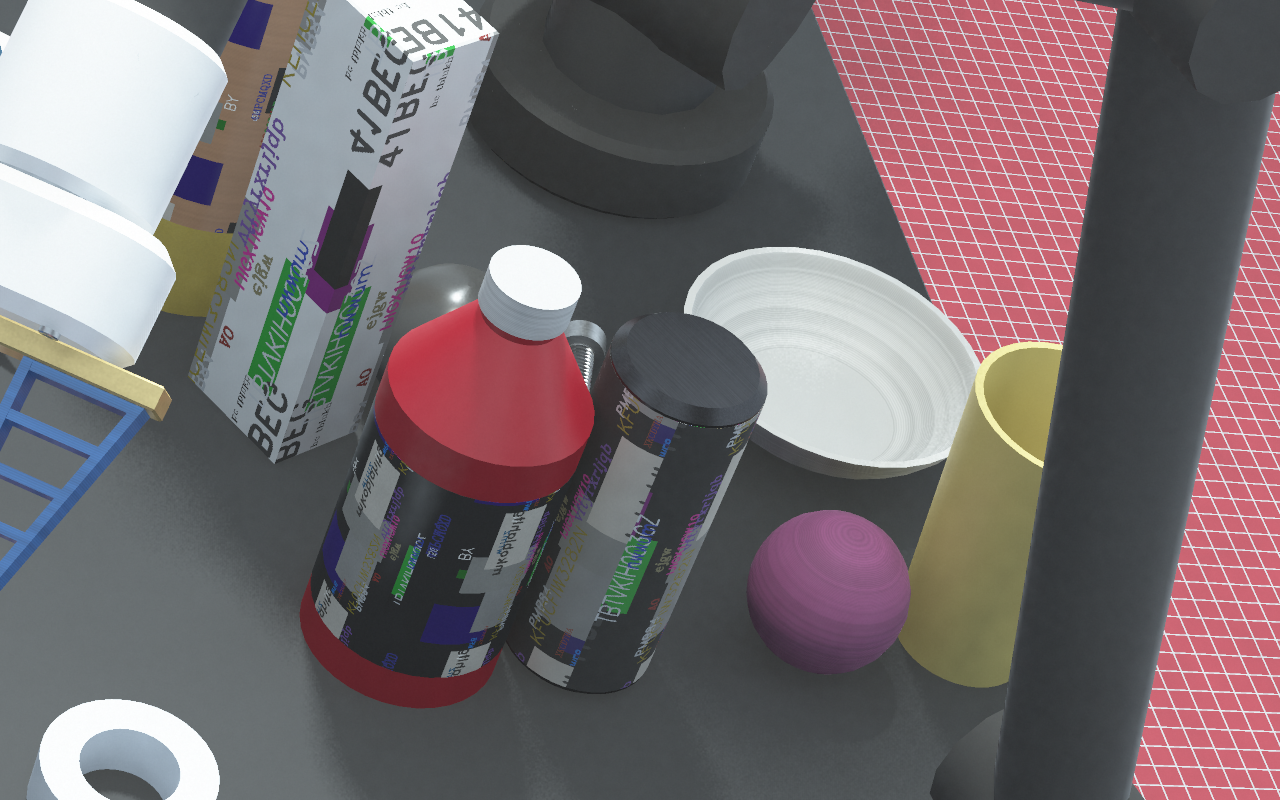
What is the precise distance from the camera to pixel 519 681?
1377 millimetres

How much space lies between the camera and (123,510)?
1379 mm

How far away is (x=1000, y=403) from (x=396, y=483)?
0.789ft

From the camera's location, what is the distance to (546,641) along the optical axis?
4.482 ft

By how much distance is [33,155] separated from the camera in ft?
2.911

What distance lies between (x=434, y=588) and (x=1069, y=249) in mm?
1813

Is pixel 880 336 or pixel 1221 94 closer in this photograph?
pixel 1221 94

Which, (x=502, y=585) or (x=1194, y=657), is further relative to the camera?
(x=1194, y=657)

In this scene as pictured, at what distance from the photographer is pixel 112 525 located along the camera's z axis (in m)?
1.372

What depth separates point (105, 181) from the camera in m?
0.890

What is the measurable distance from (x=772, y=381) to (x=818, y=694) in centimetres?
15.8

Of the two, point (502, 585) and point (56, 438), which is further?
point (502, 585)

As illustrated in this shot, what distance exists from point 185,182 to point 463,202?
0.164 m

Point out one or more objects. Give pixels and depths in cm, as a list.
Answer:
- bowl (842, 360): 155.2 cm
- can (638, 500): 131.9 cm

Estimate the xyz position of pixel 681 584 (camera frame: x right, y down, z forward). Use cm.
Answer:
(1.4, 6.1, 136.1)

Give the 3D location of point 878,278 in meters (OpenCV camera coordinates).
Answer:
(0.091, -0.046, 1.555)

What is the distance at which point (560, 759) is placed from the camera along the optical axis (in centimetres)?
135.6

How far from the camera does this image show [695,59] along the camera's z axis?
1540mm
